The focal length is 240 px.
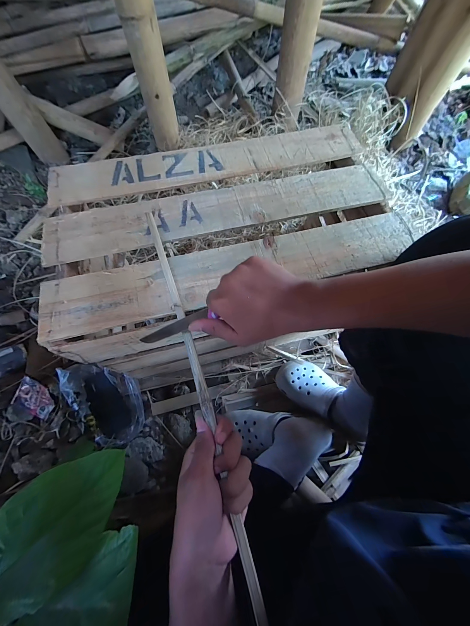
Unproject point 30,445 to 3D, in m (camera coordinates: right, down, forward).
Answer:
(-0.520, 0.338, 0.607)

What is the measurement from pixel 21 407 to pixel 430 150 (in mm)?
1783

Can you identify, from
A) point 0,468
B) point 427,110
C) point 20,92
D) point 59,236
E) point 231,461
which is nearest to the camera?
point 231,461

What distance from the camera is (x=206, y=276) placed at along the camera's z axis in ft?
1.182

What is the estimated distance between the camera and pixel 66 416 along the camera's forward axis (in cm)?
63.4

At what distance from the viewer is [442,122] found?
1.080 metres

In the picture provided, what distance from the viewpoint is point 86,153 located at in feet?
3.071

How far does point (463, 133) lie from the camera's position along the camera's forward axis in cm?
106.5

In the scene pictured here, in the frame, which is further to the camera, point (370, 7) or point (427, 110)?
point (370, 7)

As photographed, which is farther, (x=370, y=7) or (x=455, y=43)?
(x=370, y=7)

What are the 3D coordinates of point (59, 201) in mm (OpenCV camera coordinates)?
(-300, -191, 408)

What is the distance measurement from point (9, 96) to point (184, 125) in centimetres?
55.9

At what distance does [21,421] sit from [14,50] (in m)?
1.160

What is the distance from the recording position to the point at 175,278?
0.359 metres

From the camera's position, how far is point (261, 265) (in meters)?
0.263

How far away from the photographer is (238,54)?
116.2 cm

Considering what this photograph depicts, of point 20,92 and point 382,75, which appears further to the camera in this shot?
point 382,75

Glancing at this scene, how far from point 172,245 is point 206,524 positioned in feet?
2.381

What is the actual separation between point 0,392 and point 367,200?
0.958 m

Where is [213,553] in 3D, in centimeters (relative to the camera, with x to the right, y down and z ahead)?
(-2.1, 23.1, 22.9)

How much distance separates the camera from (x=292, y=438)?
534 mm

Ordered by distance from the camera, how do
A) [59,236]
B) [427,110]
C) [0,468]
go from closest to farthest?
[59,236] < [0,468] < [427,110]

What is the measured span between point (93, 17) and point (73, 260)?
1117 mm
